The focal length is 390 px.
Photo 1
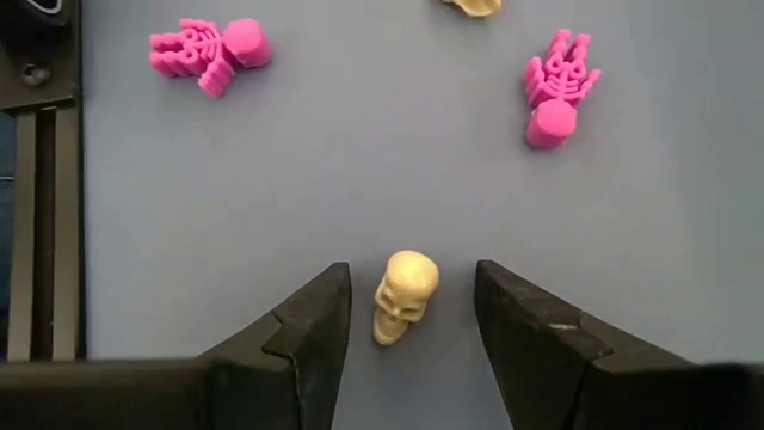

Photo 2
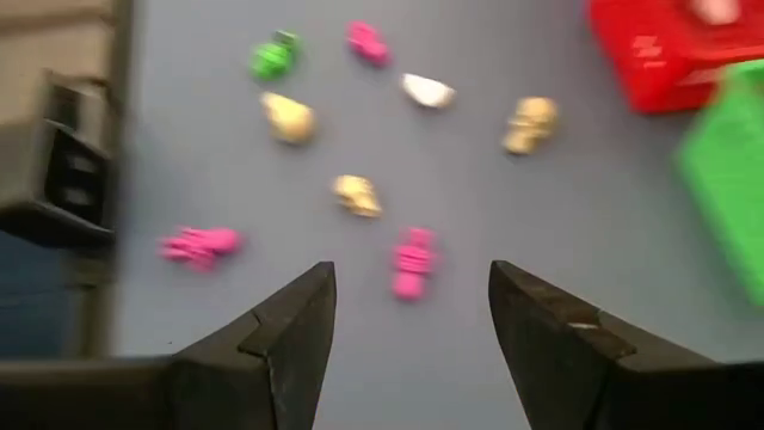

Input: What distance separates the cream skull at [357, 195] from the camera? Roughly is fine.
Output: 198 mm
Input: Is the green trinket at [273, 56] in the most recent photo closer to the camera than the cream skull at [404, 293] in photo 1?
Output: no
